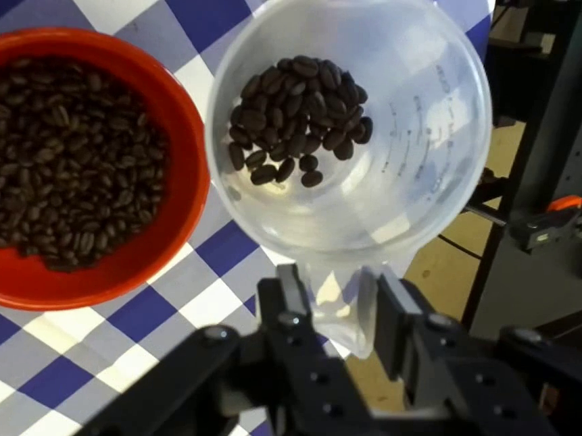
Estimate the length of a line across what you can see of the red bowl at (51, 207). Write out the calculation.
Real size ~ 15.2 cm
Edges: (29, 29), (65, 309)
Apparent size = sqrt((65 - 29)**2 + (309 - 29)**2) = 282 px
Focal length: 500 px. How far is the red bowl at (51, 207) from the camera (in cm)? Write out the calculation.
Distance = focal length * real size / apparent size = 500 * 15.2 / 282 = 27.0 cm
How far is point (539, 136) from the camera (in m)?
0.455
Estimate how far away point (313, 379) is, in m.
0.098
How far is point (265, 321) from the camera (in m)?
0.134
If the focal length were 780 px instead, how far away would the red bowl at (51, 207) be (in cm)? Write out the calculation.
Distance = focal length * real size / apparent size = 780 * 15.2 / 282 = 42.0 cm
